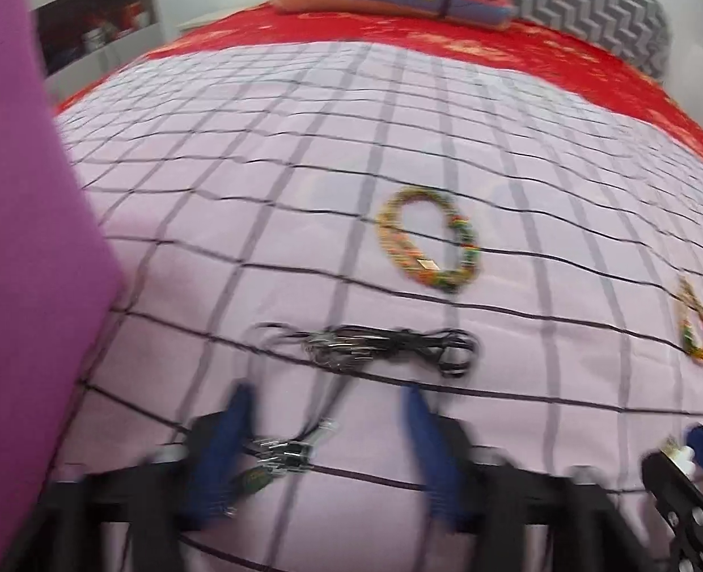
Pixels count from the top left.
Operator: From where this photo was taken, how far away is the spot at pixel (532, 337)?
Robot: 13.3 cm
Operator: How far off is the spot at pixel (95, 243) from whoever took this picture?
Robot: 11.0 cm
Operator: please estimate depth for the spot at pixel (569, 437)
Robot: 10.6 cm
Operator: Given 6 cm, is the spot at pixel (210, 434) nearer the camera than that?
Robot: no
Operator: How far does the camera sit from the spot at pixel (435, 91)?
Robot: 30.1 cm
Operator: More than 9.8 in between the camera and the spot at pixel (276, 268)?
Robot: no
